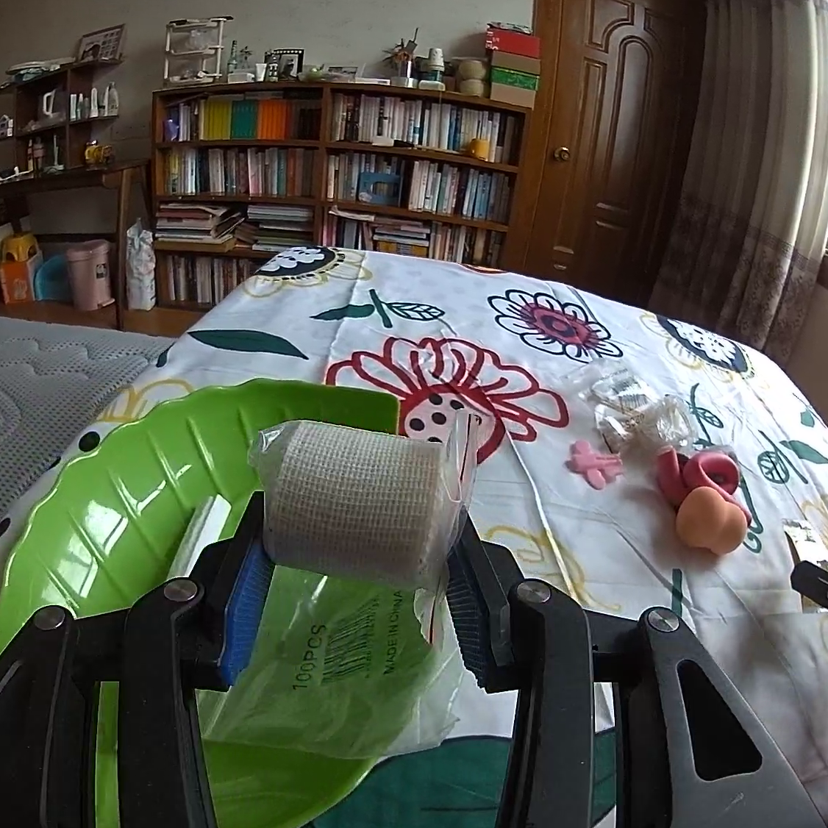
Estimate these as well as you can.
Q1. How much is the distance from the white gauze roll near (x=358, y=503) to the green leaf-shaped plate near (x=101, y=539)?
A1. 154 mm

Q2. Check whether the width of the white gauze roll is under 30 mm. Write 1 for yes and 0 for no.
A2. 0

Q3. Can you tell me which is farther away, the green leaf-shaped plate near (x=101, y=539) or the white gauze roll?
A3. The green leaf-shaped plate

